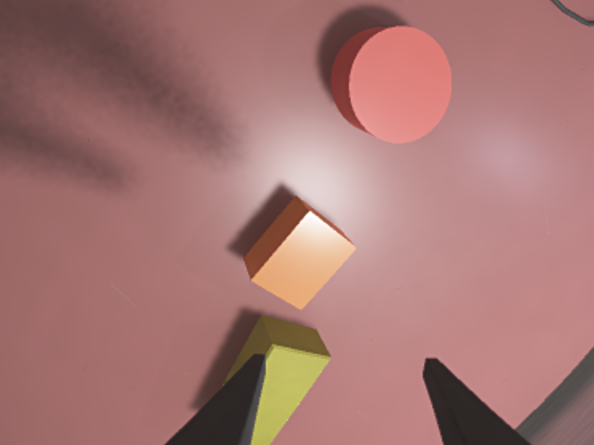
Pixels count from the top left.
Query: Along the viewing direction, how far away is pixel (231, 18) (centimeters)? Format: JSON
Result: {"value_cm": 17}
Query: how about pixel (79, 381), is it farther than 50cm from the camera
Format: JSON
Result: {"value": false}
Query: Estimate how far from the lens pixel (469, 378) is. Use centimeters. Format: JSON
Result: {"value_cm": 34}
